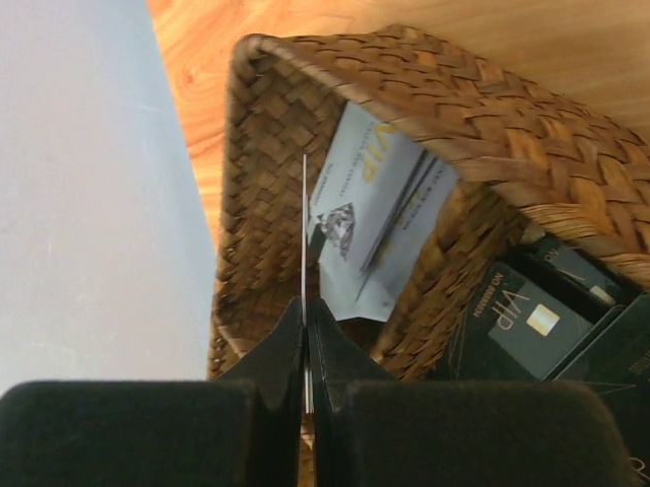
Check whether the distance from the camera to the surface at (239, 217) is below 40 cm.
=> yes
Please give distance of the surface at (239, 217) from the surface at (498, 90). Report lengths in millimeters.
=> 115 mm
